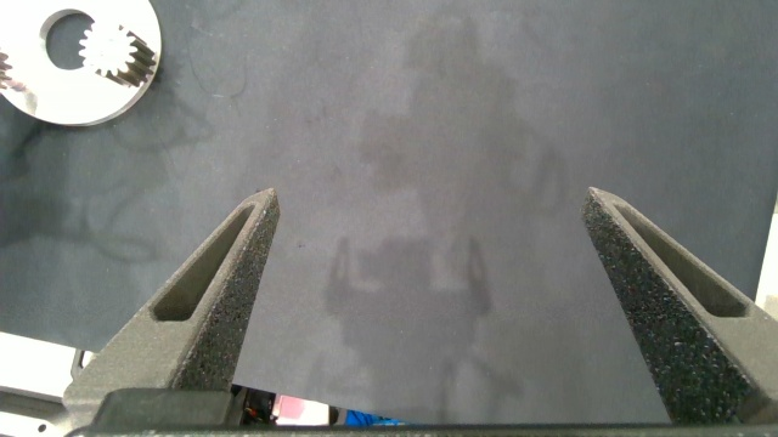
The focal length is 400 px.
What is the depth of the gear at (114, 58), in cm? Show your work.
Real size ≈ 3.8 cm
Opposite edges: (106, 76), (129, 31)
Size in the image = √((129 - 106)² + (76 - 31)²) = 51 px
Distance = focal length · real size / size in the image = 400 · 3.8 / 51 = 29.8 cm
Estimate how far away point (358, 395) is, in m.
0.321
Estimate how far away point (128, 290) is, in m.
0.322
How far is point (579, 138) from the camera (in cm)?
32.8
